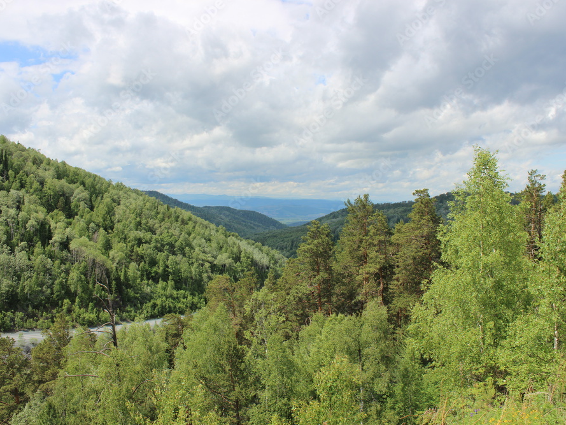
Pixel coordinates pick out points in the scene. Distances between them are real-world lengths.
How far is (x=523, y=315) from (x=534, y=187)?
28864 mm

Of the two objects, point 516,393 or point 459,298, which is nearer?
point 516,393

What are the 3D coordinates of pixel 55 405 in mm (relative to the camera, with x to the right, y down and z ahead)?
(-16193, 13749, 22502)

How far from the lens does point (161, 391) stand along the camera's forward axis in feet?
43.6

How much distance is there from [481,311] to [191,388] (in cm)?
1465

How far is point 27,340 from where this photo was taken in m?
63.6

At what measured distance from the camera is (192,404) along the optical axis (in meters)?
13.1

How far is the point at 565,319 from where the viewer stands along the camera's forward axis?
10504 millimetres

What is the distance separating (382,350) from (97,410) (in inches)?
649

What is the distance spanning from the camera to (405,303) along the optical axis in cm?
2445

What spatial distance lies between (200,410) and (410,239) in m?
19.4

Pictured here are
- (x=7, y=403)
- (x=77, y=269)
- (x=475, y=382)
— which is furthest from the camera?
(x=77, y=269)

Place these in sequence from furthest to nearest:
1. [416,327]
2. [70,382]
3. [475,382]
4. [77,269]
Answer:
[77,269] > [70,382] > [416,327] > [475,382]

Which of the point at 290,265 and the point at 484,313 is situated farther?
the point at 290,265

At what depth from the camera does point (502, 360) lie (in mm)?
10792

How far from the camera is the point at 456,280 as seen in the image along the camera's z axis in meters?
12.5

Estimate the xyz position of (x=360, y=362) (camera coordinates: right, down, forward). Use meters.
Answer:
(5.32, 10.21, 21.29)

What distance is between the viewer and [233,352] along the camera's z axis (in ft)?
62.0

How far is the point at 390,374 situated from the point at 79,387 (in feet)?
69.6

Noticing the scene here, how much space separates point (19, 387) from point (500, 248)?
39765 mm

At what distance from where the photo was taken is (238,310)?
116 feet

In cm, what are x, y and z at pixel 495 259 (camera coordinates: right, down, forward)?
(814, 182, 1191)

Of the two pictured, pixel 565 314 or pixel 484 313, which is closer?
pixel 565 314
